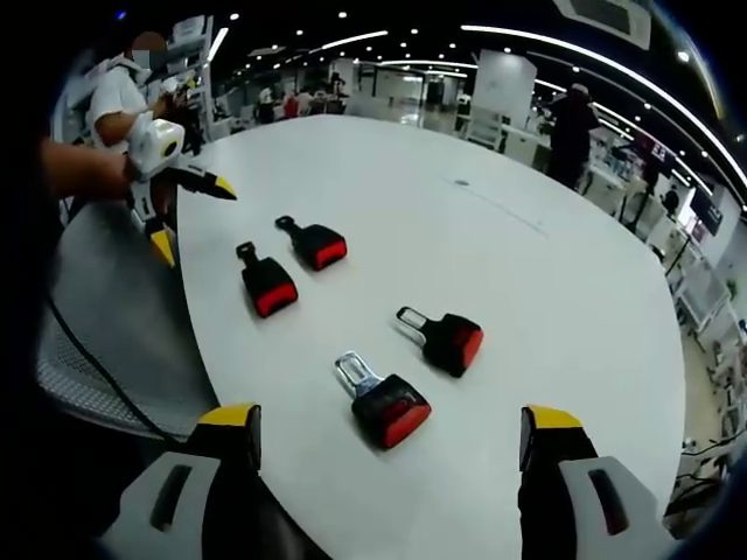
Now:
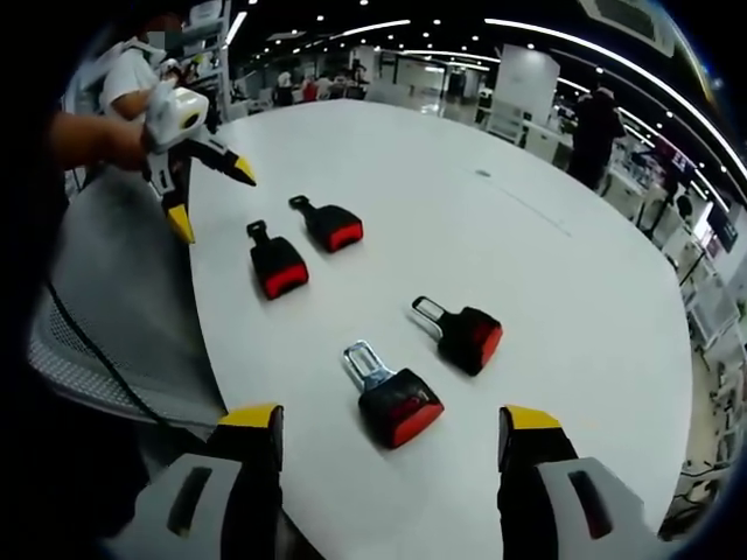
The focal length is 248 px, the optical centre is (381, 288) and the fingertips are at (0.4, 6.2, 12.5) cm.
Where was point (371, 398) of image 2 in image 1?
[362, 404]
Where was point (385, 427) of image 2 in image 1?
[378, 430]
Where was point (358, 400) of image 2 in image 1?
[351, 407]
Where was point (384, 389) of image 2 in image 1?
[374, 394]
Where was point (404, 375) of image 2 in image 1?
[392, 380]
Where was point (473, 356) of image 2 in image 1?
[456, 359]
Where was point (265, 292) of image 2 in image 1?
[257, 311]
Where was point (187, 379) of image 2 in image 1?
[192, 400]
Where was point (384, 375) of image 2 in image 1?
[373, 381]
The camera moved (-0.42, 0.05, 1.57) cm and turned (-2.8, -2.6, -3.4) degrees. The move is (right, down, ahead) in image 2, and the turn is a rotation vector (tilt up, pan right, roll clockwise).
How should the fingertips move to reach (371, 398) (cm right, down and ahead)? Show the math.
Same point in image 1: (362, 404)
Lens distortion: too large to triangulate
Depth by eye: about 16.4 cm
Right of the camera: about -0.7 cm
Down from the camera: about 7.9 cm
From the fingertips = (right, down, depth) - fingertips = (-0.7, 7.9, 16.4) - (0.4, 6.2, 12.5) = (-1.1, 1.7, 3.9) cm
Would the fingertips close on that exact spot? no
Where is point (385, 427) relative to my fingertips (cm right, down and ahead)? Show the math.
Same point in image 1: (378, 430)
Lens distortion: too large to triangulate
Depth by eye: about 15.0 cm
Right of the camera: about 0.3 cm
Down from the camera: about 9.5 cm
From the fingertips = (right, down, depth) - fingertips = (0.3, 9.5, 15.0) - (0.4, 6.2, 12.5) = (-0.1, 3.3, 2.5) cm
Would the fingertips close on that exact spot? no
